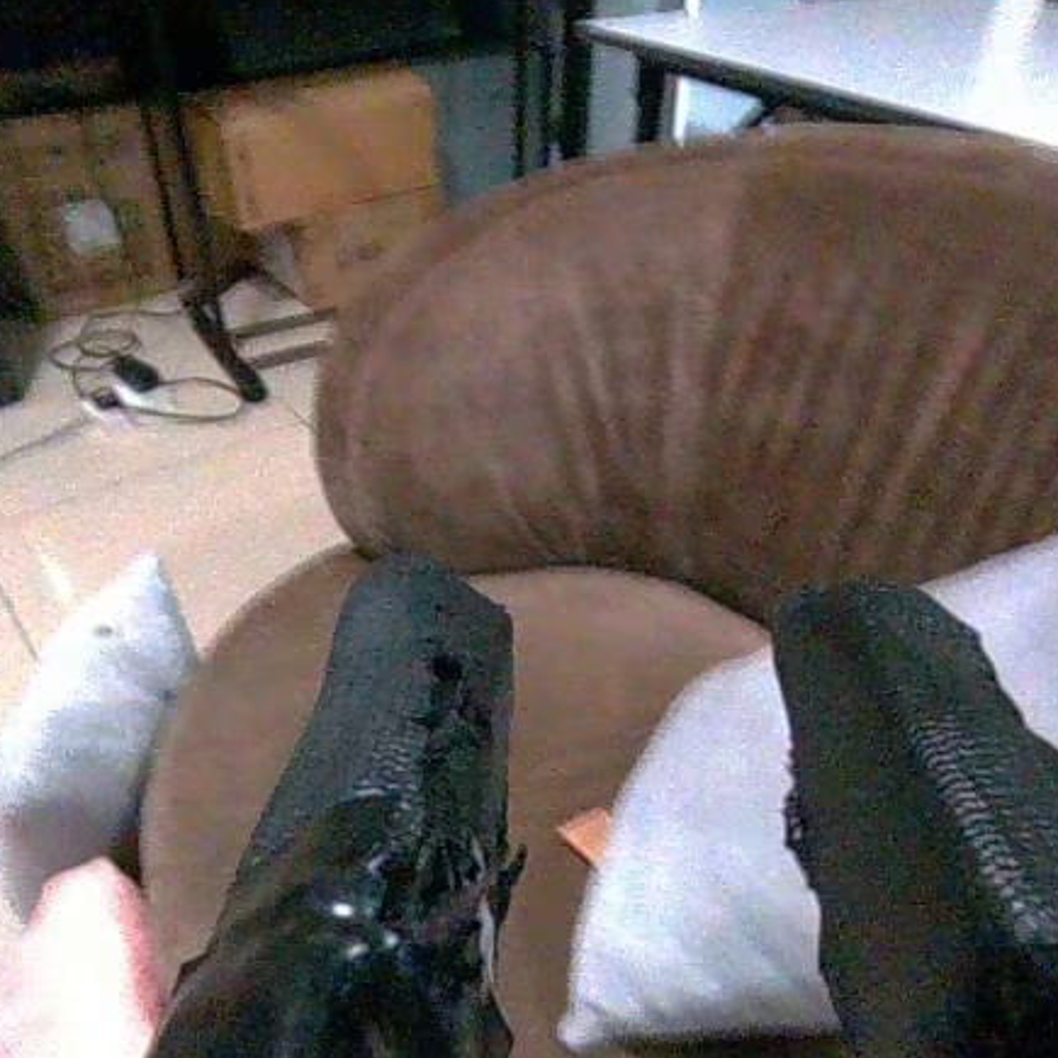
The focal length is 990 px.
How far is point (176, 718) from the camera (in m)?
0.730
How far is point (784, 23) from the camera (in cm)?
115.7
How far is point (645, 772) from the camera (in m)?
0.544
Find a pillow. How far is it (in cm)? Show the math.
Location: (76, 740)
Opposite edges: (19, 916), (146, 556)
Apparent size = √((146 - 19)² + (916 - 556)²) = 382 px
Physical size ≈ 29.4 cm
Depth = focal length · physical size / apparent size = 990 · 29.4 / 382 = 76.2 cm
